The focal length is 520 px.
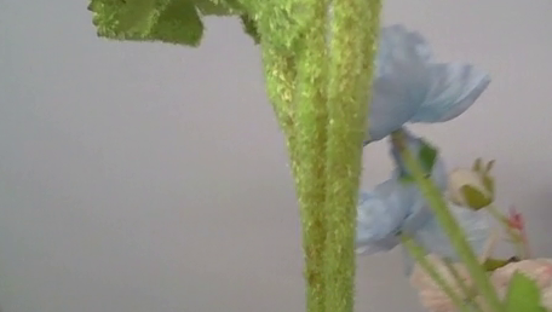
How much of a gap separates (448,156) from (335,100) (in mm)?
507

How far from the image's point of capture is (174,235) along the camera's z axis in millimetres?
695

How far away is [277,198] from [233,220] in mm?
70

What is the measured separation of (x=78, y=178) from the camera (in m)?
0.714

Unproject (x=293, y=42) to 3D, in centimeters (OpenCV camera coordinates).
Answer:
(0.3, -1.5, 7.1)

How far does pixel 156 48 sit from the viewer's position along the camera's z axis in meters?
0.613

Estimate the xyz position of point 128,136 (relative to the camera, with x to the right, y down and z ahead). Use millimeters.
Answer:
(-180, -24, 665)

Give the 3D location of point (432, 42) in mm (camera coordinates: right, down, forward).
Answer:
(158, -114, 510)

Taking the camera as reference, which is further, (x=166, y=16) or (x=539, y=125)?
(x=539, y=125)

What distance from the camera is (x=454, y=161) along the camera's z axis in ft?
1.785

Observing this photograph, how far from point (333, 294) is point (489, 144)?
19.61 inches

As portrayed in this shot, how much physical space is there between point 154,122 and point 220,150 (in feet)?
0.294

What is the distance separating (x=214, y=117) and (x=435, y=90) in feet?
1.512

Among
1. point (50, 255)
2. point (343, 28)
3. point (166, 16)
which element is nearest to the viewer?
point (343, 28)

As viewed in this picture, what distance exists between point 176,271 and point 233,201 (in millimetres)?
144

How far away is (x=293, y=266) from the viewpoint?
25.72 inches

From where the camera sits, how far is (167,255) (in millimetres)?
710

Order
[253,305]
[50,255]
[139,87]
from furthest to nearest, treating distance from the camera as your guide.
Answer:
1. [50,255]
2. [253,305]
3. [139,87]

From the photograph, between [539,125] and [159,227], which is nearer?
[539,125]

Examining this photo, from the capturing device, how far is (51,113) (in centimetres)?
69.3

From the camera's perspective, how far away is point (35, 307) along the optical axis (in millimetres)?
820

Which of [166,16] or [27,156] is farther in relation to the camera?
[27,156]

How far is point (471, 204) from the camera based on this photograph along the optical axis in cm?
33.4
